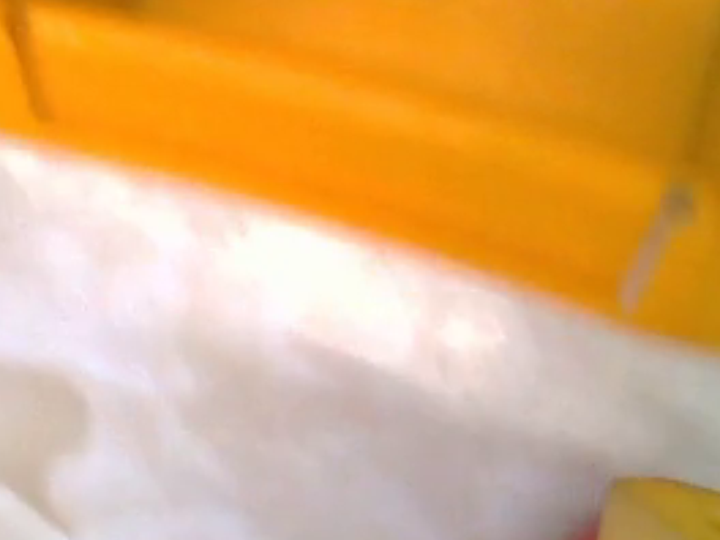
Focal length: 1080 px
1. What distance separates point 615,456 from the camera, in cm?
18.1
2. Which is closer to the camera if you compare point 672,170 and point 132,257?
point 672,170
3. Estimate the camera's range to point 137,405. I need it in cm.
19.5
